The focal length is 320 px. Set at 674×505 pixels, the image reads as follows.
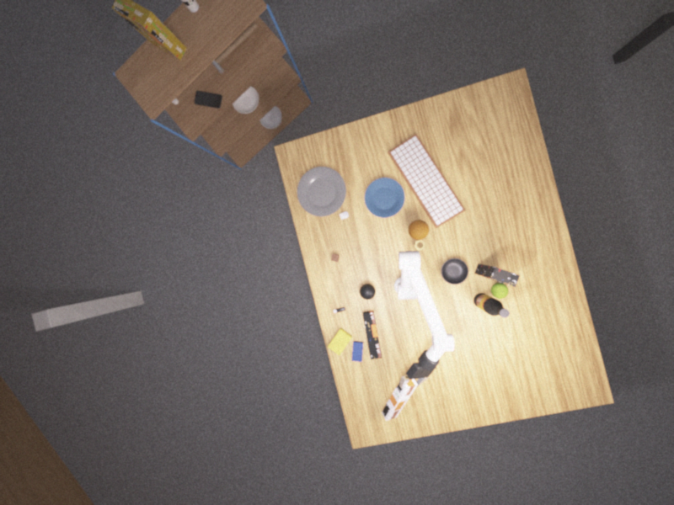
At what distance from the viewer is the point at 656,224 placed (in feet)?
6.392

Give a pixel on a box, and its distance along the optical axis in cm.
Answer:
[497, 274], 106.2 cm

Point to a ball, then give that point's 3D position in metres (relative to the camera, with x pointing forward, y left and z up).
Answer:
(367, 291), at (1.237, -0.119, -0.152)

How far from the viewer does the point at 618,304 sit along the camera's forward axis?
1987 millimetres

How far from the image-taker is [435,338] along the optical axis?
3.471 feet

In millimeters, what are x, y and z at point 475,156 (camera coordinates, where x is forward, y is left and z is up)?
(1234, -536, 373)

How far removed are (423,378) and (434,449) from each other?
135.2 centimetres

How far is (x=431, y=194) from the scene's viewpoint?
48.90 inches

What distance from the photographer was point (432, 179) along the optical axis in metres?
1.240

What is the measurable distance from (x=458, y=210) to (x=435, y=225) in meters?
0.100

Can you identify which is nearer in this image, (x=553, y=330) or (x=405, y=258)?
(x=405, y=258)

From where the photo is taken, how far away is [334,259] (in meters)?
1.286

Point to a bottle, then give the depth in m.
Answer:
(490, 305), 1.087 m

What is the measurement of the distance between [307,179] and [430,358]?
82.3cm

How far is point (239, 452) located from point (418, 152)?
7.814 feet

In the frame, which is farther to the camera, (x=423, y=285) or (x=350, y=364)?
(x=350, y=364)

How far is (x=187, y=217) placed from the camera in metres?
2.337

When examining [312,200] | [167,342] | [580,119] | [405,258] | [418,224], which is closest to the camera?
[405,258]

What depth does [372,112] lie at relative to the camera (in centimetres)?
214.7

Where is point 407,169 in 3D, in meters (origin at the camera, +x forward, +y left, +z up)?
(1.254, -0.276, 0.326)
